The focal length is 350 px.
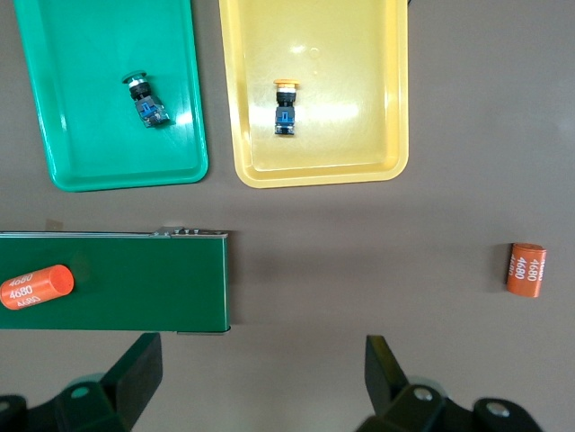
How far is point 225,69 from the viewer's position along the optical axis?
20.87 inches

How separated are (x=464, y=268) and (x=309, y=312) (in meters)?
0.27

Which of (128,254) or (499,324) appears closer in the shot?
(128,254)

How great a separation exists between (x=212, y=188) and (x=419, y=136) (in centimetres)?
33.8

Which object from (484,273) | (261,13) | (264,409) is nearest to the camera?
(261,13)

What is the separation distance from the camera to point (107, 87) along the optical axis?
0.54 metres

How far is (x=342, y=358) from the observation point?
0.62 m

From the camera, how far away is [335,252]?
0.58m

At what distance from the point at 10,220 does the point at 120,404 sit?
24.76 inches

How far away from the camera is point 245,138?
1.778 feet

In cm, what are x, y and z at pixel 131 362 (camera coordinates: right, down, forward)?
(-5.7, 5.2, 12.4)

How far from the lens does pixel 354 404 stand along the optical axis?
634 millimetres

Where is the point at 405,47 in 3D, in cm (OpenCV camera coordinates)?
(16.7, -24.5, 49.7)

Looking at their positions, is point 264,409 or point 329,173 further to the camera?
point 264,409

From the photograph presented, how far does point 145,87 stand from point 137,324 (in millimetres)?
358

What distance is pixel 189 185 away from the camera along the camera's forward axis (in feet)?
1.85

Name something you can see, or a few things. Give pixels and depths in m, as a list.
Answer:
- table [261, 377]: 0.627 m

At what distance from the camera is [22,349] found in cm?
62.6
